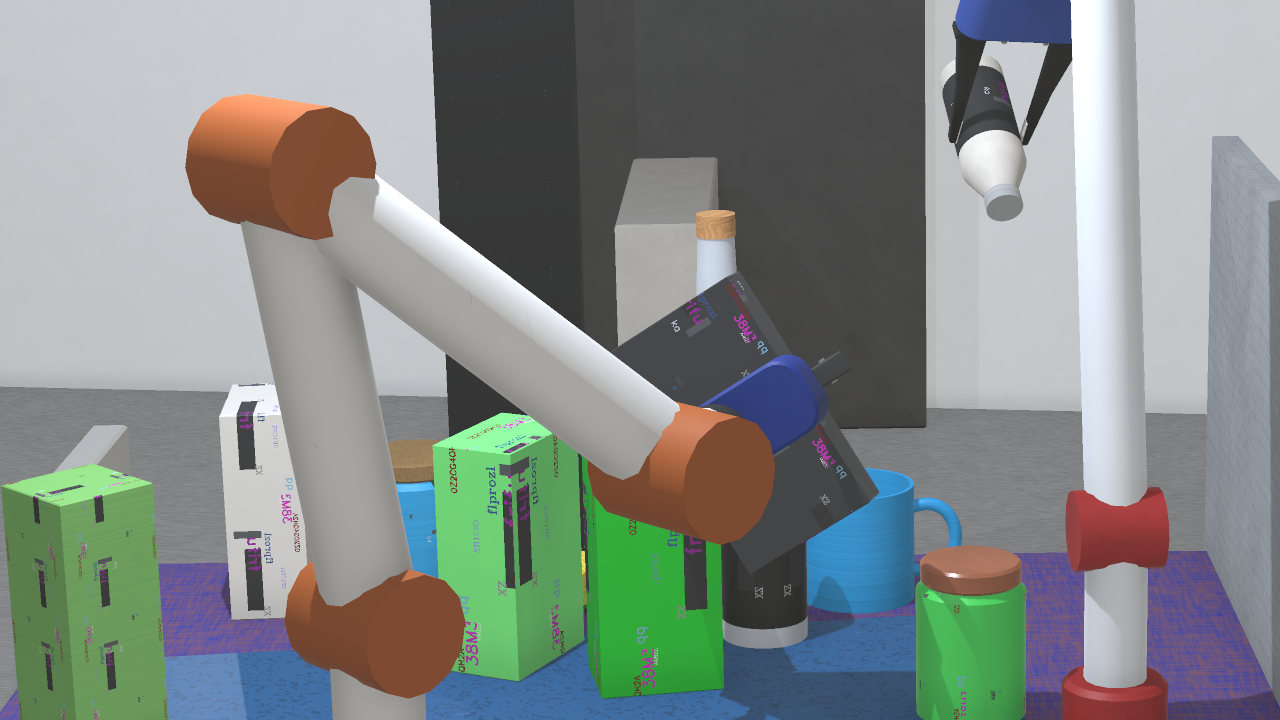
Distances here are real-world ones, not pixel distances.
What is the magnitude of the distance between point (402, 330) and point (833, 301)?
2.777 ft

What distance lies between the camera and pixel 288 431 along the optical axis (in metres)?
1.740

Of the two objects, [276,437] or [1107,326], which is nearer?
[1107,326]

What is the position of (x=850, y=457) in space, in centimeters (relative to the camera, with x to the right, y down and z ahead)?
(14.0, 6.5, 197.8)

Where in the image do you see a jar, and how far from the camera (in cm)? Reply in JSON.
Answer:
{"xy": [970, 635], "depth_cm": 198.3}

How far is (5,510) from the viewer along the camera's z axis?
1.972 m

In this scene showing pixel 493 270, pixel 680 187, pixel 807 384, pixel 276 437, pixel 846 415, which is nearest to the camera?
pixel 493 270

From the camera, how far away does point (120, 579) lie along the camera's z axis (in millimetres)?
1961

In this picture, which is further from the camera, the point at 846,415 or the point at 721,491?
the point at 846,415

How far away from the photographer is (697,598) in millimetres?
2086

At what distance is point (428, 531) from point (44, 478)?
0.400 m

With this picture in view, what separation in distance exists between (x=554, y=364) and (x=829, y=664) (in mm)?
533

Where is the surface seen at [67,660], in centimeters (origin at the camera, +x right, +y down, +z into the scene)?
(-37.6, 19.7, 194.8)

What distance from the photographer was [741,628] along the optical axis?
2.190 meters

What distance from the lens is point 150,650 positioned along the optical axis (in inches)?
78.23

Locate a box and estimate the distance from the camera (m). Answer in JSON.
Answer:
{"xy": [260, 504], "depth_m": 2.267}

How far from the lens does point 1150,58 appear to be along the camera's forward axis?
5.097 meters

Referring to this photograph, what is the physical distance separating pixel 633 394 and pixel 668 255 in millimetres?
2738

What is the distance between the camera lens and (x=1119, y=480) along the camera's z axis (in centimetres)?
196.2
